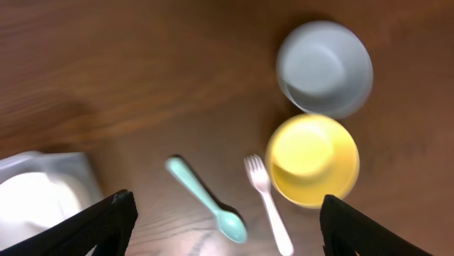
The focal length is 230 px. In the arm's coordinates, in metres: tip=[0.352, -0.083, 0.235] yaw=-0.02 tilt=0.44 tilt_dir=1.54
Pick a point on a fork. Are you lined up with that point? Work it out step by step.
Fork: at (257, 174)
Where the gripper would land: (224, 152)
Offset right in the picture ≈ 0.050 m
Offset up in the picture ≈ -0.033 m
Picture right, in the arm's axes = (cos(yaw), sin(yaw)) = (cos(-0.02), sin(-0.02)) = (1.000, -0.020)
Picture up, in the arm's axes = (-sin(yaw), cos(yaw)) = (0.020, 1.000)
Move = offset right × picture right + offset up × picture up = 0.050 × (1.000, -0.020) + (-0.033) × (0.020, 1.000) = (0.049, -0.034) m
New position = tip + move = (0.352, -0.083) + (0.049, -0.034) = (0.401, -0.117) m
Distance to move = √(0.049² + (-0.034)²) = 0.060 m
Lined up (within 0.02 m)? 0.060 ≥ 0.02, so no
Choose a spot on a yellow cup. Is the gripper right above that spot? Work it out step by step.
Yellow cup: at (313, 157)
Where the gripper would land: (224, 152)
Offset right in the picture ≈ 0.131 m
Offset up in the picture ≈ -0.006 m
Picture right, in the arm's axes = (cos(yaw), sin(yaw)) = (cos(-0.02), sin(-0.02)) = (1.000, -0.020)
Picture up, in the arm's axes = (-sin(yaw), cos(yaw)) = (0.020, 1.000)
Move = offset right × picture right + offset up × picture up = 0.131 × (1.000, -0.020) + (-0.006) × (0.020, 1.000) = (0.131, -0.009) m
New position = tip + move = (0.352, -0.083) + (0.131, -0.009) = (0.483, -0.092) m
Distance to move = √(0.131² + (-0.009)²) = 0.131 m
Lined up (within 0.02 m)? 0.131 ≥ 0.02, so no
